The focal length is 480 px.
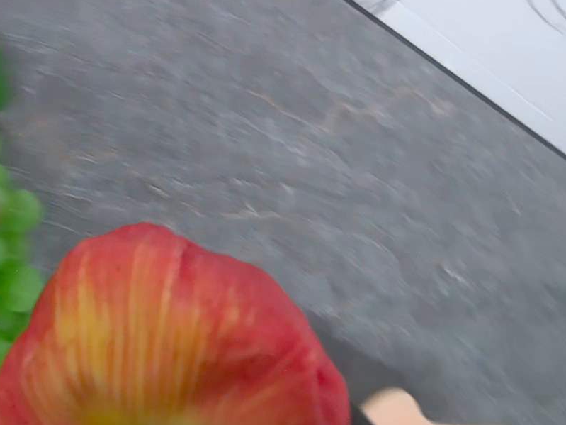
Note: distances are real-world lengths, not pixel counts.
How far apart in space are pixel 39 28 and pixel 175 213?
0.472 ft

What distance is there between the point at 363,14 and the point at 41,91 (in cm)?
35.6

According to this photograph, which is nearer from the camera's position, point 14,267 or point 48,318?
point 48,318

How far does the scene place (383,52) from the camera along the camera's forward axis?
50.3cm

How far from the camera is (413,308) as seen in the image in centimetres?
40.2

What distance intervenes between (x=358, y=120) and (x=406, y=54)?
131mm

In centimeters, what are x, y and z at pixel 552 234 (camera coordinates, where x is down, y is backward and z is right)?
(1.4, -56.8, 26.0)

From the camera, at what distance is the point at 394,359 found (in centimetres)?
37.3

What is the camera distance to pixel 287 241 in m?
0.35

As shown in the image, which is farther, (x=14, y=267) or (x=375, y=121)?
(x=375, y=121)

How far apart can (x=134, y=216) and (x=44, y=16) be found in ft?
0.46

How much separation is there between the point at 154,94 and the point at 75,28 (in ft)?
0.23

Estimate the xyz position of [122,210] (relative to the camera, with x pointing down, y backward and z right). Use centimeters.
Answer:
(-0.1, -27.3, -9.7)

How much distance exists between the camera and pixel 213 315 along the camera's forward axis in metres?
0.07

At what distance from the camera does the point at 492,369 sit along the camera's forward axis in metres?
0.43

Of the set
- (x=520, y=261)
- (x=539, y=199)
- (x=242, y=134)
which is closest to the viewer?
(x=242, y=134)

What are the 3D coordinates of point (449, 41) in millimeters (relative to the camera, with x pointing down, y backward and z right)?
(-185, -582, 182)

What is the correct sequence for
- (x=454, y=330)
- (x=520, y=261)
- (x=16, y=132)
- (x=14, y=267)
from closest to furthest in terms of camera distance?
(x=14, y=267)
(x=16, y=132)
(x=454, y=330)
(x=520, y=261)

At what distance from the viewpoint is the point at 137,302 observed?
71 millimetres

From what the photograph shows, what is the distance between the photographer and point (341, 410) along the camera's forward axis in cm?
8.2

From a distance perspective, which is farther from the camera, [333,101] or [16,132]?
[333,101]

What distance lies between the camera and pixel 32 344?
0.220 feet

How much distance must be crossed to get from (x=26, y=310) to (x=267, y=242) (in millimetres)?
175
